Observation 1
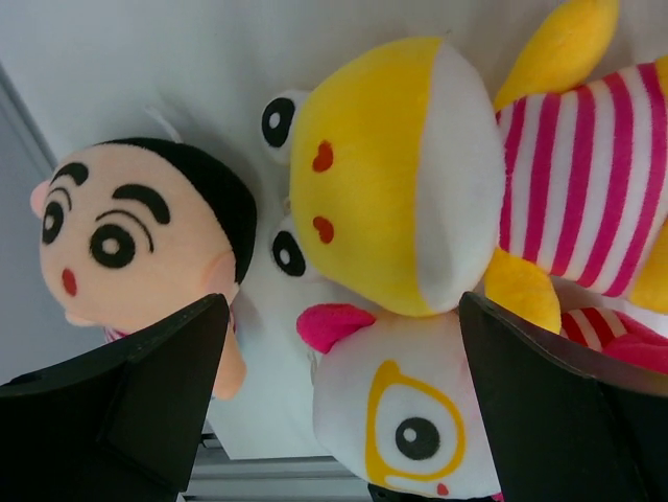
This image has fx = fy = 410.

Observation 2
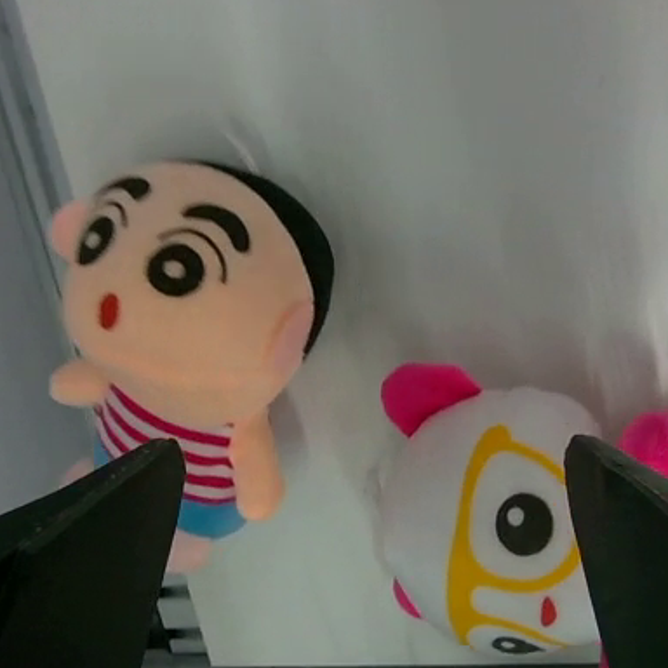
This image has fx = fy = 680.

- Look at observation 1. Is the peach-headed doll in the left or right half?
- left
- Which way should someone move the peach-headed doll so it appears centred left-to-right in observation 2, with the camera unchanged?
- right
